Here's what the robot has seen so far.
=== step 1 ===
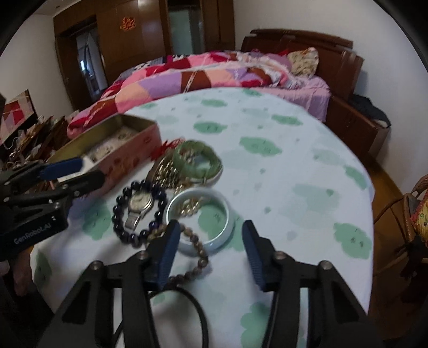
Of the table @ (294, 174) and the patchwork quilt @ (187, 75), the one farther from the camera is the patchwork quilt.
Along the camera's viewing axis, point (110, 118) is 29.2 cm out.
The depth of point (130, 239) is 15.5 cm.
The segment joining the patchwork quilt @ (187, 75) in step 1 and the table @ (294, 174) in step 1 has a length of 91.4 cm.
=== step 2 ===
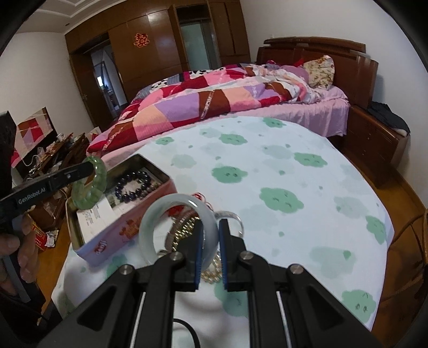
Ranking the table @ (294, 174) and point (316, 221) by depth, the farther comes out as the table @ (294, 174).
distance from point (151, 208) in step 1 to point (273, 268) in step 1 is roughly 15.9 cm
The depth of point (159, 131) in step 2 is 83.6 cm.
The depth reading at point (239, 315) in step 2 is 13.1 cm.
